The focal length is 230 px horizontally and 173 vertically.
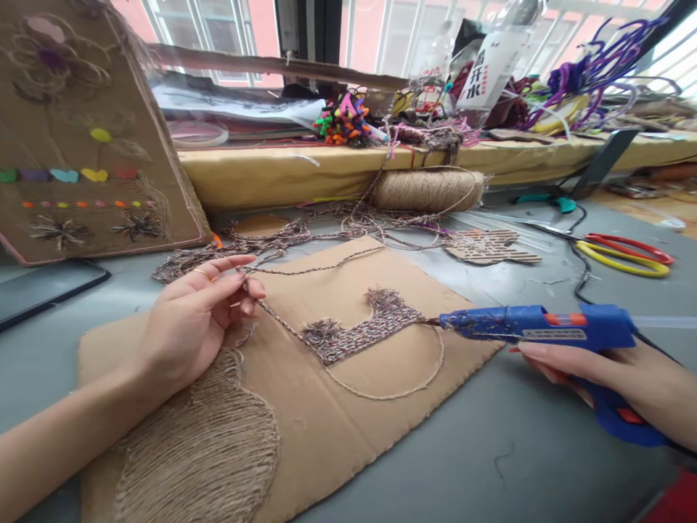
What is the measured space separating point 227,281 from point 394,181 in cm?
30.0

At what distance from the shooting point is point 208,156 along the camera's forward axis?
26.9cm

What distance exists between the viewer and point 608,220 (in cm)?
47.2

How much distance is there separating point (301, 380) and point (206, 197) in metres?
0.320

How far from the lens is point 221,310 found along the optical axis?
192 millimetres

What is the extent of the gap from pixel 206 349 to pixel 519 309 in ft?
0.751

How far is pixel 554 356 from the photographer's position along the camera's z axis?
147 mm

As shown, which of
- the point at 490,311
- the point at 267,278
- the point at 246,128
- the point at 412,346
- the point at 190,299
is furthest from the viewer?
the point at 246,128

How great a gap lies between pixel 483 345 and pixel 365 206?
11.95 inches

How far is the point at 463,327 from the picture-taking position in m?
0.187

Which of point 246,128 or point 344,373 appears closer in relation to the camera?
point 344,373

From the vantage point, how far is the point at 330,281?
25.8 centimetres

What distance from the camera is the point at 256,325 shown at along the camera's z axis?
205 mm

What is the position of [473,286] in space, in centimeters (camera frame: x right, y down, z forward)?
(14.7, 3.9, 28.5)

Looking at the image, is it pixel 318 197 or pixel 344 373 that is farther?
pixel 318 197

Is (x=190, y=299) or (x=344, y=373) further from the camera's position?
(x=344, y=373)

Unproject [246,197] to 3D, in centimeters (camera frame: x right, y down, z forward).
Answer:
(-15.5, -12.9, 33.4)

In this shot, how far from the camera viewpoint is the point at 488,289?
282 millimetres

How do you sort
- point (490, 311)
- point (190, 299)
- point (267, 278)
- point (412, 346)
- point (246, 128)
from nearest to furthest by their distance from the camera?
point (190, 299)
point (490, 311)
point (412, 346)
point (267, 278)
point (246, 128)

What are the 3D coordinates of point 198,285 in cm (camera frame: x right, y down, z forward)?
(-11.8, 2.5, 17.0)

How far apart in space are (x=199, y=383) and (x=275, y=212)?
0.311 meters

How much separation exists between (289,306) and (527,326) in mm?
191

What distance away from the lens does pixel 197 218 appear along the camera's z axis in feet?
0.925
